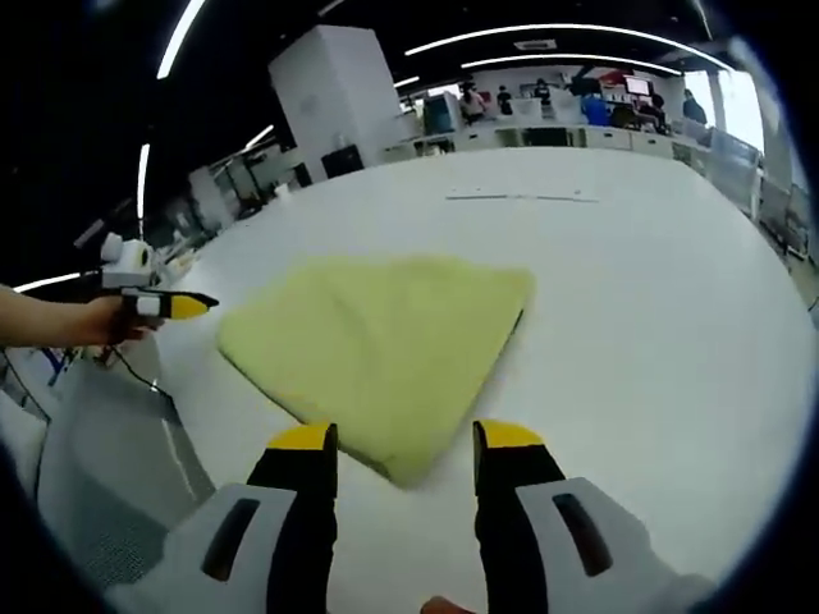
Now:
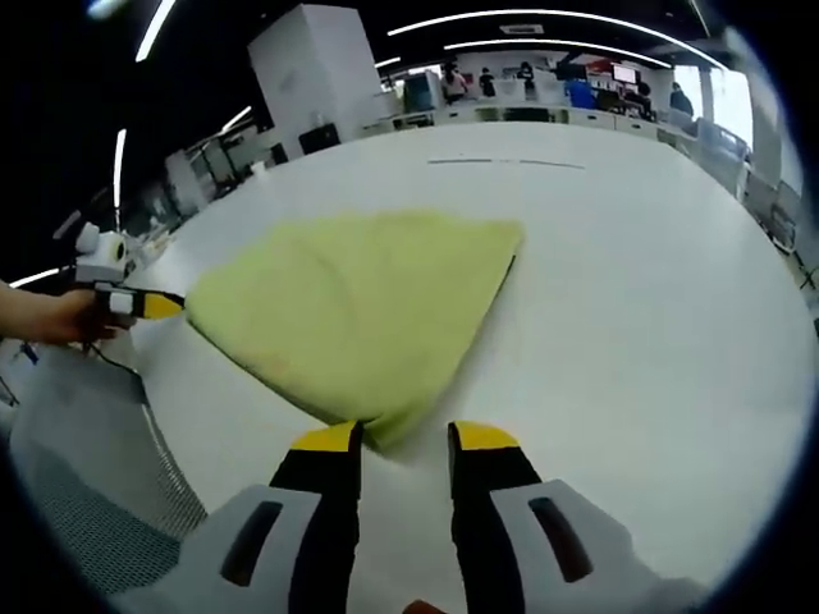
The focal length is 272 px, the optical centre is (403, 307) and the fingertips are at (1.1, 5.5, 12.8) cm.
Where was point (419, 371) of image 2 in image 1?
[432, 413]
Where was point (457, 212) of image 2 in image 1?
[472, 260]
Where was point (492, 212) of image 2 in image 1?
[505, 261]
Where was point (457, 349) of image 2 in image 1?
[468, 393]
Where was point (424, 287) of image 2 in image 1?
[438, 339]
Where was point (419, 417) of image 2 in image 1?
[434, 454]
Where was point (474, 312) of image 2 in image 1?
[484, 361]
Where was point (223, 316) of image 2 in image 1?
[253, 348]
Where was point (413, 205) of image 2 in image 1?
[431, 250]
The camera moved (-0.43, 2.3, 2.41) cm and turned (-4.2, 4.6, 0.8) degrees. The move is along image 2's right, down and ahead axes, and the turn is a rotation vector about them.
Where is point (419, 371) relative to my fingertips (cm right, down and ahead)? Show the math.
In image 1: (432, 413)
Lens distortion: too large to triangulate
Estimated depth ~ 14.3 cm
Right of the camera = (x - centre x) * depth / focal length = (419 - 403) * 14.3 / 272 = 0.8 cm
Down from the camera = (y - centre y) * depth / focal length = (371 - 307) * 14.3 / 272 = 3.4 cm
From the fingertips = (right, down, depth) - fingertips = (0.8, 3.4, 14.3) - (1.1, 5.5, 12.8) = (-0.3, -2.1, 1.5) cm
If I closed now, would that point be between the fingertips? no
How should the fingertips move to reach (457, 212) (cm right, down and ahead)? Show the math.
In image 1: (472, 260)
Lens distortion: too large to triangulate
Estimated depth ~ 28.1 cm
Right of the camera ~ 5.9 cm
Down from the camera ~ -10.4 cm
From the fingertips = (right, down, depth) - fingertips = (5.9, -10.4, 28.1) - (1.1, 5.5, 12.8) = (4.8, -15.9, 15.3) cm
If I closed now, would that point be between the fingertips? no
